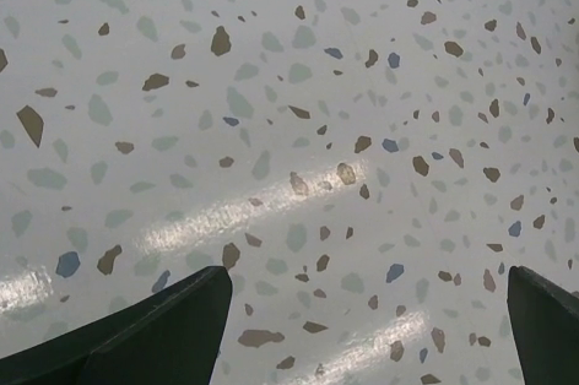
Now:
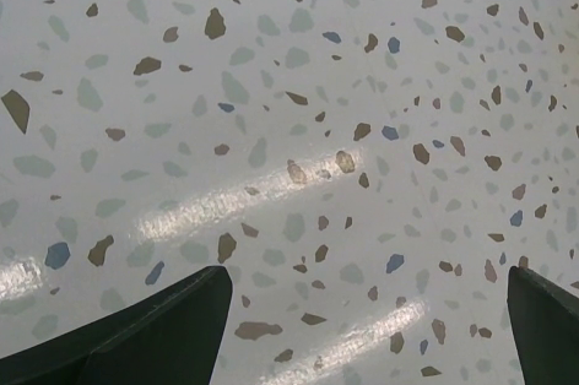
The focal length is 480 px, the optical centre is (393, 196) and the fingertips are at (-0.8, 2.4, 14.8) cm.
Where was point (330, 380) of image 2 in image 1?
out of view
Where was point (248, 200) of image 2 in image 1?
[252, 211]
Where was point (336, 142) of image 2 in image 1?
[338, 155]
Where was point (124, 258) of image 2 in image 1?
[131, 267]
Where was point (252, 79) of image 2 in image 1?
[256, 93]
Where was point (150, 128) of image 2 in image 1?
[157, 141]
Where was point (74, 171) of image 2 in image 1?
[84, 183]
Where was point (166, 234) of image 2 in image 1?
[172, 244]
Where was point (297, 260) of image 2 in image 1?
[299, 269]
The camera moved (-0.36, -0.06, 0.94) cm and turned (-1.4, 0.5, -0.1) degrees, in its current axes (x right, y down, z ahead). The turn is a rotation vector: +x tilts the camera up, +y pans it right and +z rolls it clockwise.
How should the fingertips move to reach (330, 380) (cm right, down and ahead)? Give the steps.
Match in image 1: out of view, so can't triangulate
Depth by eye: about 33.9 cm
Right of the camera = (x - centre x) * depth / focal length = (330 - 393) * 33.9 / 480 = -4.4 cm
Down from the camera = (y - centre y) * depth / focal length = (380 - 196) * 33.9 / 480 = 13.0 cm
Offset = (right, down, depth) - fingertips = (-4.4, 13.0, 33.9) - (-0.8, 2.4, 14.8) = (-3.6, 10.6, 19.1) cm
If I closed now, would that point be between the fingertips? no
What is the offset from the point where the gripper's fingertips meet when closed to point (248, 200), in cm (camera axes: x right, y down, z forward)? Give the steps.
Match in image 1: (252, 211)
Lens distortion: small
With the camera's turn undone = (252, 211) rotated by (1.4, -0.5, 0.1) degrees = (247, 199)
Shift in x = 247 - 248 = -1 px, too small to triangulate
Depth by eye: about 33.6 cm
Right of the camera = (x - centre x) * depth / focal length = (248 - 393) * 33.6 / 480 = -10.2 cm
Down from the camera = (y - centre y) * depth / focal length = (200 - 196) * 33.6 / 480 = 0.3 cm
Offset = (right, down, depth) - fingertips = (-10.2, 0.3, 33.6) - (-0.8, 2.4, 14.8) = (-9.4, -2.1, 18.8) cm
If I closed now, would that point be between the fingertips? no
